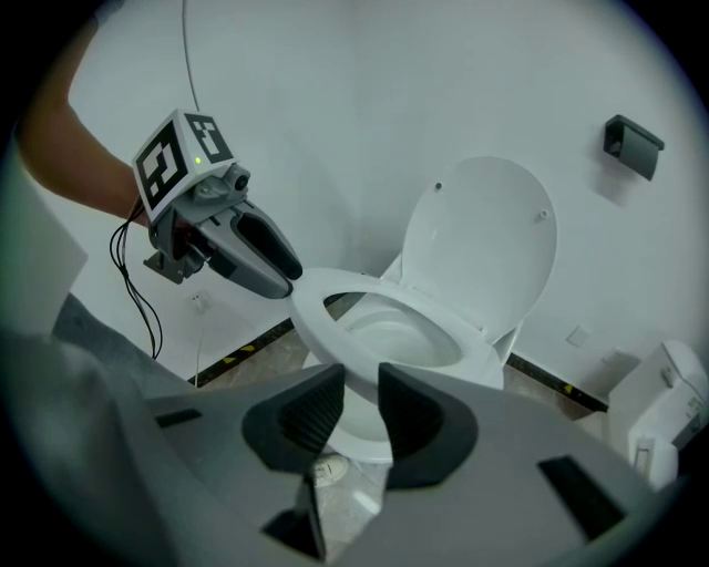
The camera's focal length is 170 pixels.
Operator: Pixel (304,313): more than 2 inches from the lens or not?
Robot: yes
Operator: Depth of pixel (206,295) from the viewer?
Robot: The depth is 20.8 inches.
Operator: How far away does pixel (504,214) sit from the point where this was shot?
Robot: Its depth is about 10.9 inches.
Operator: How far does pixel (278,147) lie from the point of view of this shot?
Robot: Estimated at 19.4 inches.
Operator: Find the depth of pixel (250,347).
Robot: 28.6 inches.
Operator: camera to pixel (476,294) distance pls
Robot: Its depth is about 14.4 inches.
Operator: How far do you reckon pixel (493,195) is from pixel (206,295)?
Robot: Estimated: 37.9 inches.
